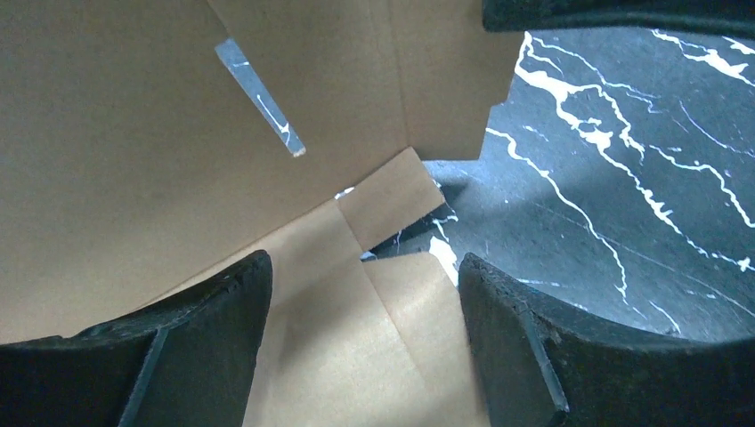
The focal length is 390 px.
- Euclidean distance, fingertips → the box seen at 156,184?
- approximately 3.0 inches
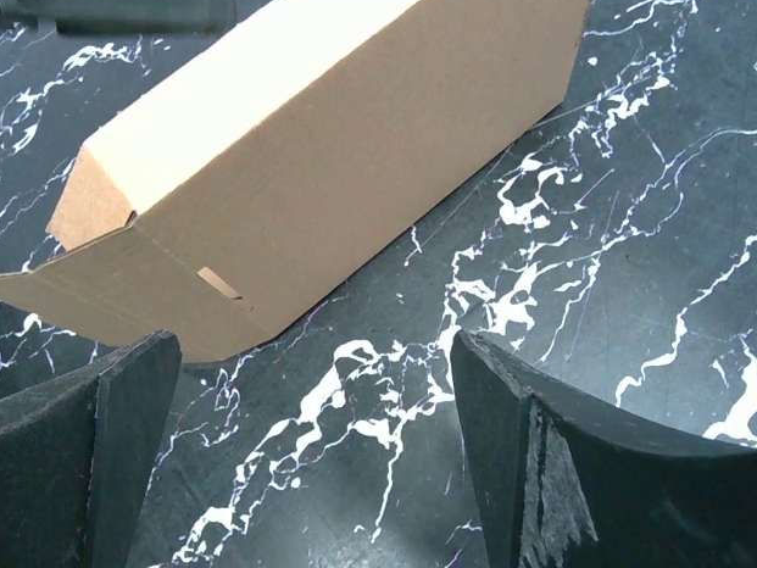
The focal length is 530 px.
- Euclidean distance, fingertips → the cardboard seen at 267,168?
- approximately 2.4 inches
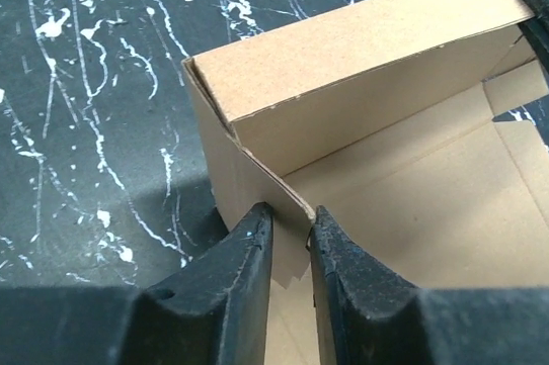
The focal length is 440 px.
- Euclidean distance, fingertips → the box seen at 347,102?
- approximately 1.8 inches
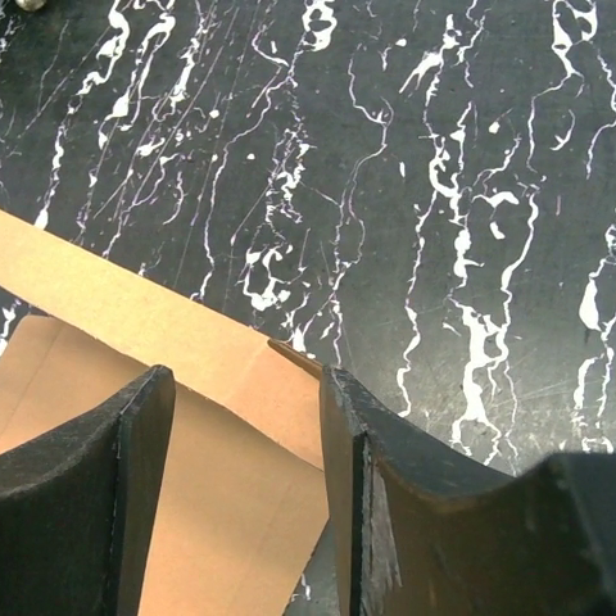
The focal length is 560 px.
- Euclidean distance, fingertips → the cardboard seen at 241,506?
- approximately 7.5 inches
